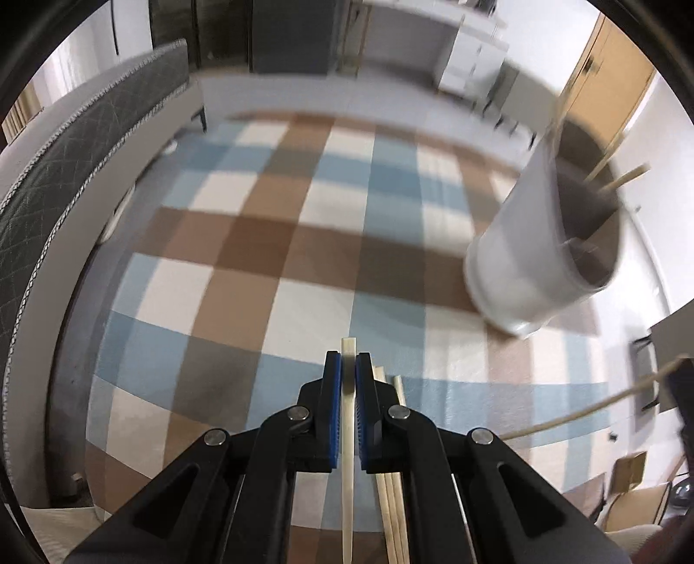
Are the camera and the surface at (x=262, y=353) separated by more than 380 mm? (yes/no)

no

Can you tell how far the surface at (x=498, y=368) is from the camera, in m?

The camera is 0.209 m from the surface at (x=498, y=368).

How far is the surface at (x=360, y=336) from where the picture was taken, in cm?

Roughly 20.7 cm from the viewpoint.

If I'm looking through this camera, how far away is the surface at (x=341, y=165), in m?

Depth: 0.294 m.

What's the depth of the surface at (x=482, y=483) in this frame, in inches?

That's 1.9 in.

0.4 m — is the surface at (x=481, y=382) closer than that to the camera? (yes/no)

yes

